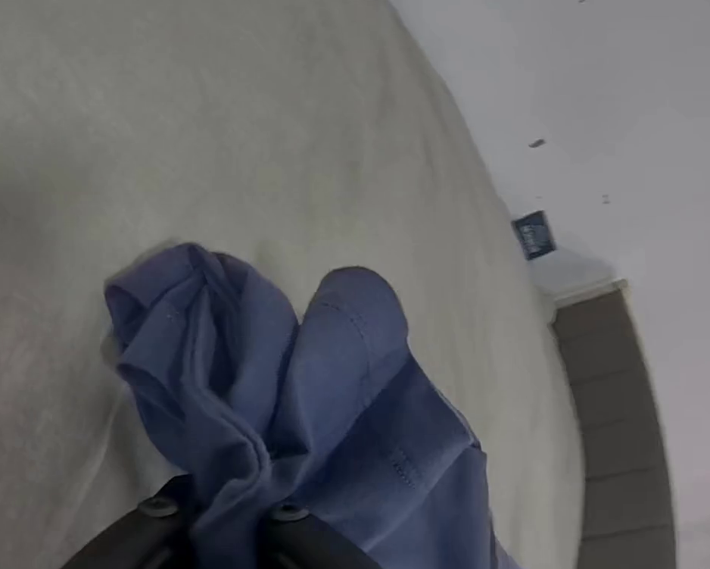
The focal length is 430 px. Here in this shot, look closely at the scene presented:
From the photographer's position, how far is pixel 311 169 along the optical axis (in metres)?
0.22

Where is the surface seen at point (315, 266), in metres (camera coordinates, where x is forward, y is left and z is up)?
(0.195, 0.018, 0.008)

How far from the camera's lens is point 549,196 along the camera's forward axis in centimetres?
126.5

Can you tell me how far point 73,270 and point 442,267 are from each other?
12.81 inches

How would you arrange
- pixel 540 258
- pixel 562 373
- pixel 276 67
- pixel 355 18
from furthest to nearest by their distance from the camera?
pixel 540 258 > pixel 562 373 > pixel 355 18 > pixel 276 67

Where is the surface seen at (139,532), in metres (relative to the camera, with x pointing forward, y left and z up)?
(0.068, 0.040, -0.050)

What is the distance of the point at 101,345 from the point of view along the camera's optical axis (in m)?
0.10

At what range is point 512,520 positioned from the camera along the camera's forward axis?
454mm

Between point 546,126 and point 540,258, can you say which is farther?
point 540,258

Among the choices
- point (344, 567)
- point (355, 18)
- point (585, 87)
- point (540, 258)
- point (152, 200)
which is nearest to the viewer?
point (344, 567)

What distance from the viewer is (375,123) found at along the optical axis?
1.114ft

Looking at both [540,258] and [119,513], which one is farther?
[540,258]

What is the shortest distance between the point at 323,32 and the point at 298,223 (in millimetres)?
213

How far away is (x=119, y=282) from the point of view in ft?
0.33

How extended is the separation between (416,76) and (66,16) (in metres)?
0.64

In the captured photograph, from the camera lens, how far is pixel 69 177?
9.6cm

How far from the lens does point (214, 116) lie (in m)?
0.16

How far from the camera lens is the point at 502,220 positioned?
105.8cm

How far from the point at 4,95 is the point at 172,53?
8.0 centimetres

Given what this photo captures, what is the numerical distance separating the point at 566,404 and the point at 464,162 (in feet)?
2.52

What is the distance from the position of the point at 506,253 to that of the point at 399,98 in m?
0.51

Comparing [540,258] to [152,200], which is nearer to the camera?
[152,200]

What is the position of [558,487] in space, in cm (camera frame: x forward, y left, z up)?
(81.1, -45.8, -41.3)
